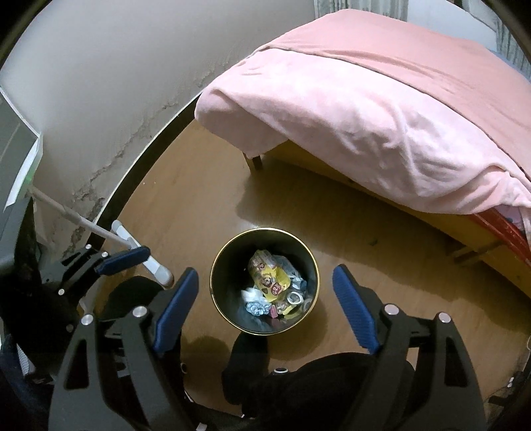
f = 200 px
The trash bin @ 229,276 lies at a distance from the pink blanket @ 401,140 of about 50.4 cm.
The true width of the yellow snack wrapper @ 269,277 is 8.3 cm.
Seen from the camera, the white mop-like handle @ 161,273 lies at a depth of 67.9 cm.
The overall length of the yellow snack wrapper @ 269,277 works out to 12.6 cm.
